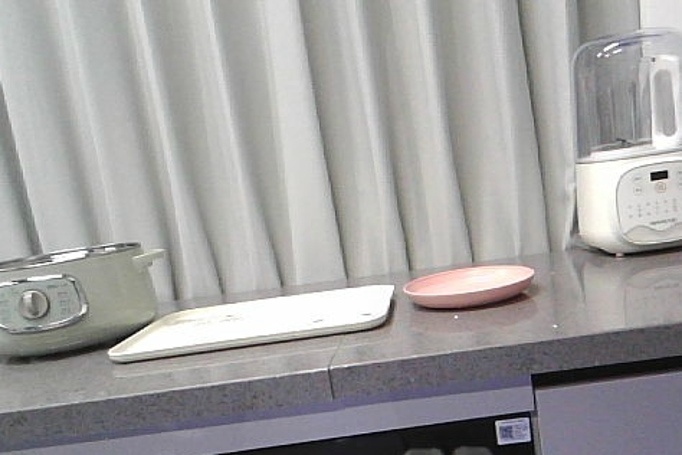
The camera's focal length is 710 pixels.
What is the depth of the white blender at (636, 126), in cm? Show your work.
Physical span: about 36.6 cm
Edges: (631, 33), (643, 250)
Apparent span = sqrt((643 - 631)^2 + (250 - 33)^2) = 217 px
Distance = focal length * physical span / apparent span = 710 * 36.6 / 217 = 119.8 cm
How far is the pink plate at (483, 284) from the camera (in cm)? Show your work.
Physical span: about 17.9 cm
Edges: (408, 296), (532, 277)
Apparent span = sqrt((532 - 408)^2 + (296 - 277)^2) = 125 px
Distance = focal length * physical span / apparent span = 710 * 17.9 / 125 = 101.7 cm
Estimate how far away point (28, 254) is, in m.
1.42
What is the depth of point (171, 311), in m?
1.30
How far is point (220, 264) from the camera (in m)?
1.44
